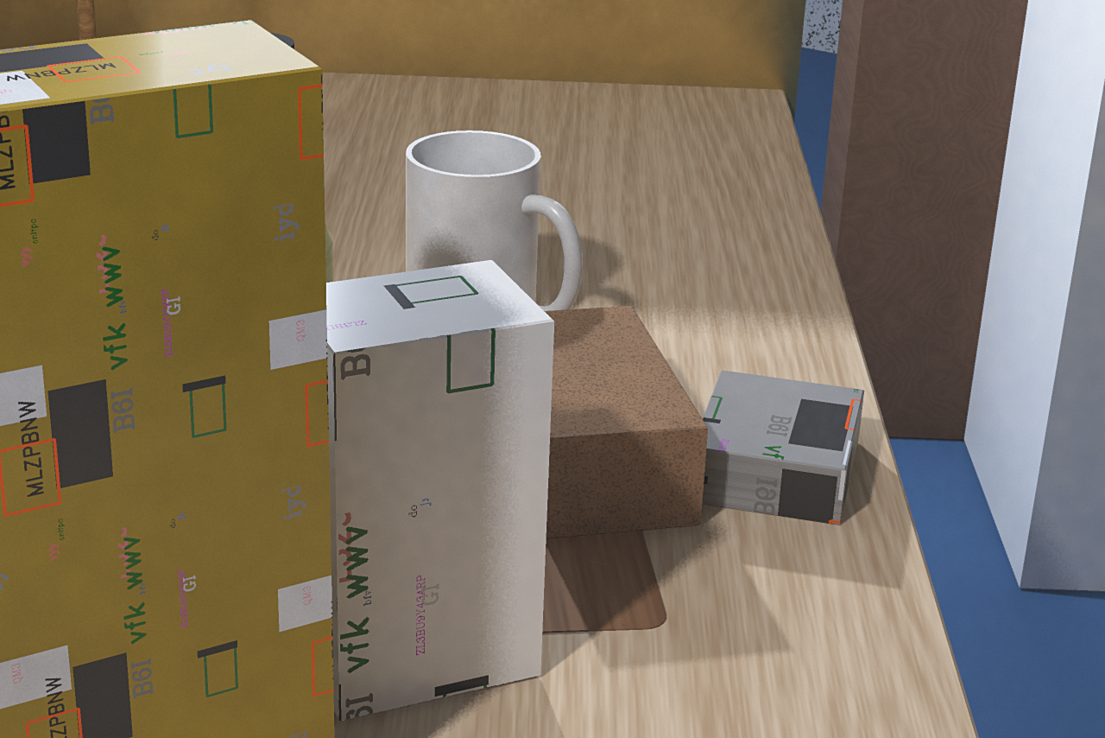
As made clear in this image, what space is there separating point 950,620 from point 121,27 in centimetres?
117.0

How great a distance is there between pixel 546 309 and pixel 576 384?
138mm

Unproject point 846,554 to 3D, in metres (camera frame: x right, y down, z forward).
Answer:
(0.139, 0.088, 0.914)

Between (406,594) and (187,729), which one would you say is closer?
(187,729)

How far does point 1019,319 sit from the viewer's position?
2.298 metres

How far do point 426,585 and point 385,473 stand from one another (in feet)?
0.188

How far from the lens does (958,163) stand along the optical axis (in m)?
2.404

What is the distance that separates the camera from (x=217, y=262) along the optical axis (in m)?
0.611

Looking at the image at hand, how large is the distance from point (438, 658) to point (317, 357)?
0.627 feet

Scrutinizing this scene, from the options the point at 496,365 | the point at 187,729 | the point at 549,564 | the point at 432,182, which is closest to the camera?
the point at 187,729

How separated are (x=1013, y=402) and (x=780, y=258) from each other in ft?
3.782

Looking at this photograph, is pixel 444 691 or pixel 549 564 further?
pixel 549 564

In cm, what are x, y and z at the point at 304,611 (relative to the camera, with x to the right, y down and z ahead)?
(-8.8, 8.6, 68.5)

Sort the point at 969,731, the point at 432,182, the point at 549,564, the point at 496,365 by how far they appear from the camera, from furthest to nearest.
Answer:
1. the point at 432,182
2. the point at 549,564
3. the point at 969,731
4. the point at 496,365

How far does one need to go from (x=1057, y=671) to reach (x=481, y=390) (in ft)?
4.971

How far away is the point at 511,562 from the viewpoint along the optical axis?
0.783 metres

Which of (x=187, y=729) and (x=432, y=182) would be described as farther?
(x=432, y=182)

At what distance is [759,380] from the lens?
1.006 meters

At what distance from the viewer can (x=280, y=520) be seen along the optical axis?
0.664m

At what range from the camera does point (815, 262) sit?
1.232 meters

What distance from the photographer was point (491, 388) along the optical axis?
0.743 metres

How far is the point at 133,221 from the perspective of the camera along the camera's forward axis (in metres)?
0.591

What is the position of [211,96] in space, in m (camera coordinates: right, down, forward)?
(-0.104, -0.083, 0.587)
